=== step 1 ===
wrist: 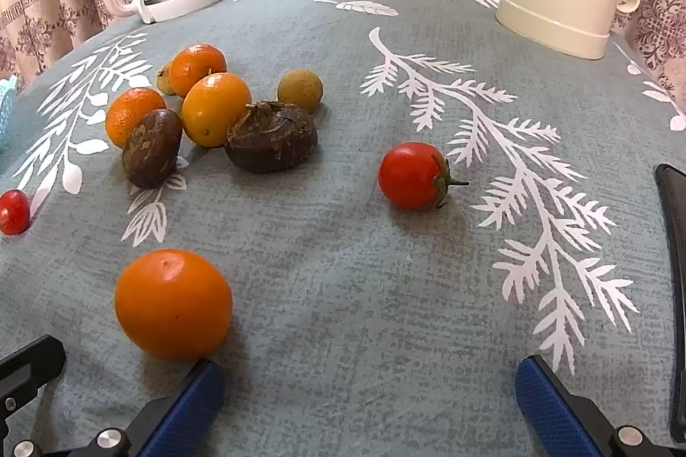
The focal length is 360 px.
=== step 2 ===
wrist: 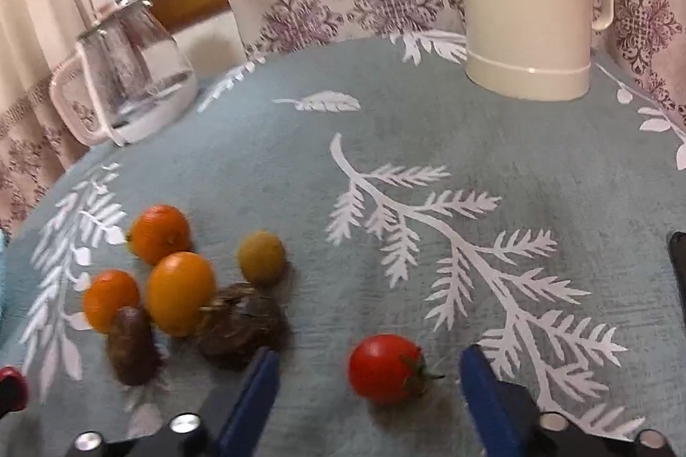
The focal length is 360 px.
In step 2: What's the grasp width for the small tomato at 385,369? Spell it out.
twenty-eight millimetres
